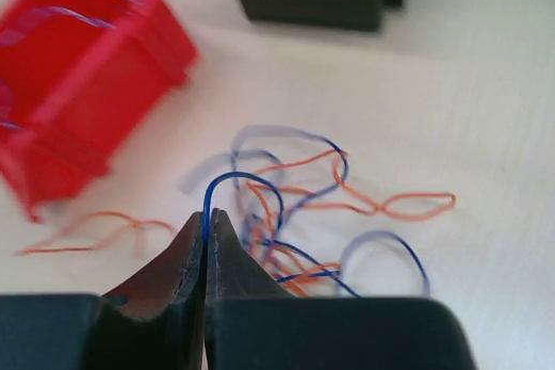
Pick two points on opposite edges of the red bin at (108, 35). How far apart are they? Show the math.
Physical size ≈ 12.6 cm
Opposite edges: (5, 7), (131, 128)
Size in the image = √((131 − 5)² + (128 − 7)²) = 175 px
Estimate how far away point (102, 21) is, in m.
0.36
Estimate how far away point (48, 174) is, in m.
0.28
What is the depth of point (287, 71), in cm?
29.5
